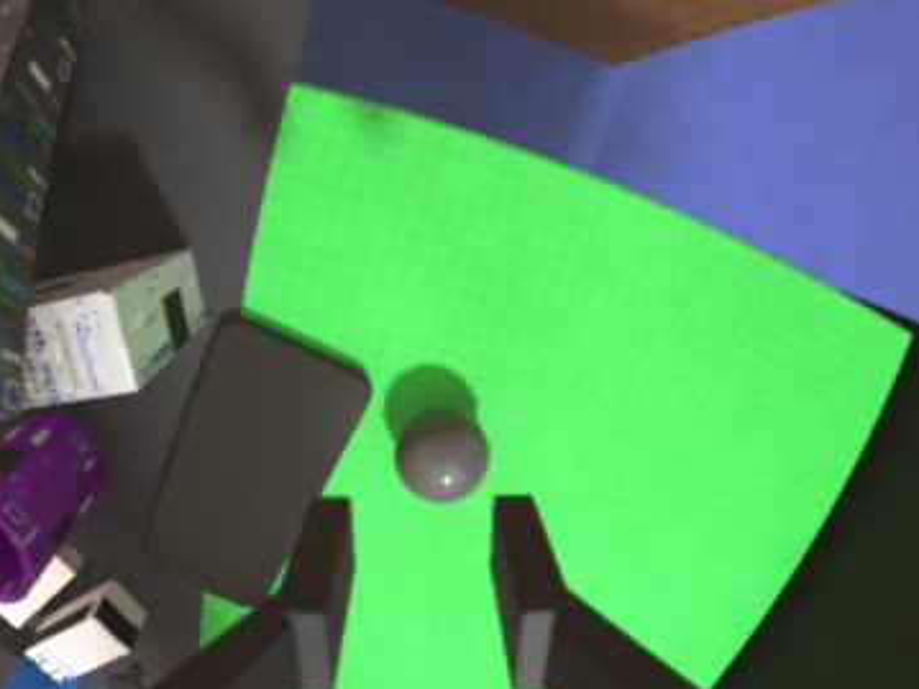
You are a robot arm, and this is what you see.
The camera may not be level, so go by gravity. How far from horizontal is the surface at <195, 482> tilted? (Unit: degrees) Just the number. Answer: 0
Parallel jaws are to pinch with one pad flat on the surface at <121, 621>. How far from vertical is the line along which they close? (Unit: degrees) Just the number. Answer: 89
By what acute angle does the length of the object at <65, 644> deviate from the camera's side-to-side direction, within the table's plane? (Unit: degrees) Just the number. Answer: 30
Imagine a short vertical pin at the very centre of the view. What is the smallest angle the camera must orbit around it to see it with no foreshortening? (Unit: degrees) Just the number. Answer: 71
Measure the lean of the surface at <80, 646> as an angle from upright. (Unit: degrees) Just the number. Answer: 90
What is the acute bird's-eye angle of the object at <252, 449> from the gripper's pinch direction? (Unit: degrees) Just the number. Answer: 62
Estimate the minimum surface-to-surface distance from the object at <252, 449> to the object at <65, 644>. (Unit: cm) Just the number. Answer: 3.1
